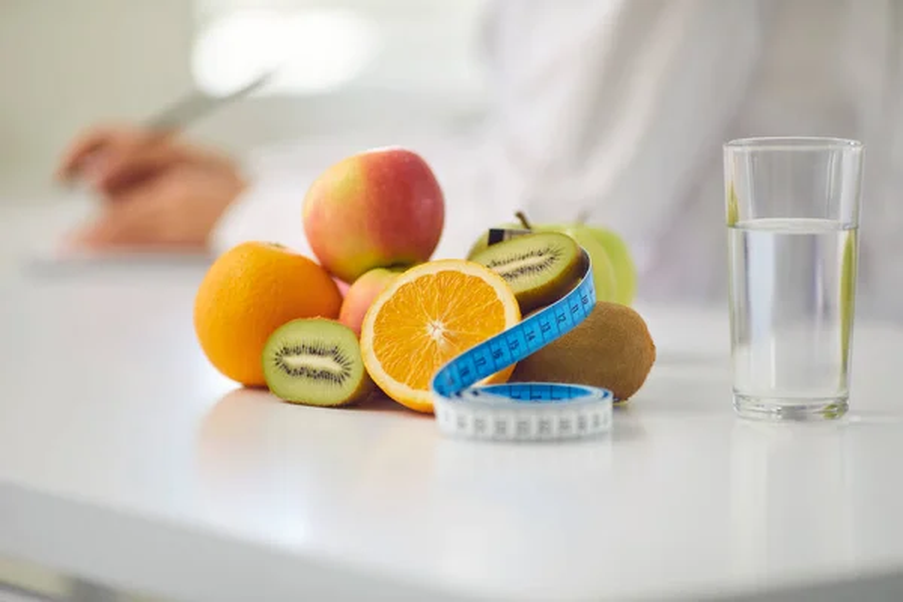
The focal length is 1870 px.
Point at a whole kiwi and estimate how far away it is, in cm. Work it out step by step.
Pixel: (596, 354)
Opposite edges: (509, 380), (652, 340)
Size in pixels = sqrt((652 - 509)^2 + (380 - 340)^2) = 148 px
Physical size ≈ 6.9 cm
Distance from the camera = focal length * physical size / size in pixels = 1870 * 6.9 / 148 = 87.2 cm
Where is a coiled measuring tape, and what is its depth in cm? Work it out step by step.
Pixel: (522, 396)
Opposite edges: (441, 431), (595, 304)
Size in pixels = sqrt((595 - 441)^2 + (431 - 304)^2) = 200 px
Physical size ≈ 9.0 cm
Distance from the camera = focal length * physical size / size in pixels = 1870 * 9.0 / 200 = 84.2 cm
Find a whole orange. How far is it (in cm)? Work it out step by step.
Pixel: (256, 304)
Opposite edges: (203, 349), (312, 261)
Size in pixels = sqrt((312 - 203)^2 + (349 - 261)^2) = 140 px
Physical size ≈ 7.0 cm
Distance from the camera = focal length * physical size / size in pixels = 1870 * 7.0 / 140 = 93.5 cm
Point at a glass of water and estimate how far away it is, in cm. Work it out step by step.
Pixel: (790, 273)
Opposite edges: (790, 417), (793, 137)
Size in pixels = sqrt((793 - 790)^2 + (417 - 137)^2) = 280 px
Physical size ≈ 12.4 cm
Distance from the camera = focal length * physical size / size in pixels = 1870 * 12.4 / 280 = 82.8 cm
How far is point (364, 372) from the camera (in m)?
0.885
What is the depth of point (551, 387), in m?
0.859
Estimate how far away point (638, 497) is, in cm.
73.0
